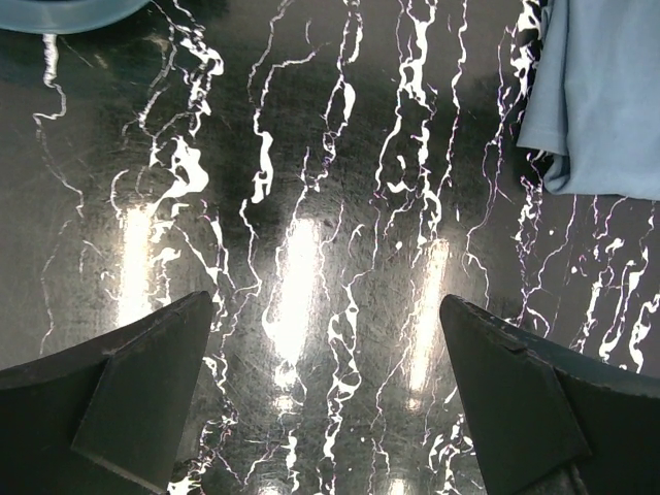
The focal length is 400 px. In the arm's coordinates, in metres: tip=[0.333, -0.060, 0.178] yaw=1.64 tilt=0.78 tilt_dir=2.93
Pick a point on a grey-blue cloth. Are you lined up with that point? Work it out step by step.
Grey-blue cloth: pixel (592, 113)
Where the gripper would land if lowered straight down: (269, 249)
Gap right in the picture ≈ 0.259 m
Gap up in the picture ≈ 0.113 m
Picture right, in the arm's axes = (cos(yaw), sin(yaw)) = (cos(1.64), sin(1.64)) = (-0.069, 0.998)
Picture up, in the arm's axes = (-sin(yaw), cos(yaw)) = (-0.998, -0.069)
Move = gap right · picture right + gap up · picture up = 0.259 · (-0.069, 0.998) + 0.113 · (-0.998, -0.069) = (-0.131, 0.251) m
New position = tip + move = (0.333, -0.060) + (-0.131, 0.251) = (0.202, 0.191) m
Length of the move = √((-0.131)² + 0.251²) = 0.283 m
Lined up (within 0.02 m)? 0.283 ≥ 0.02, so no
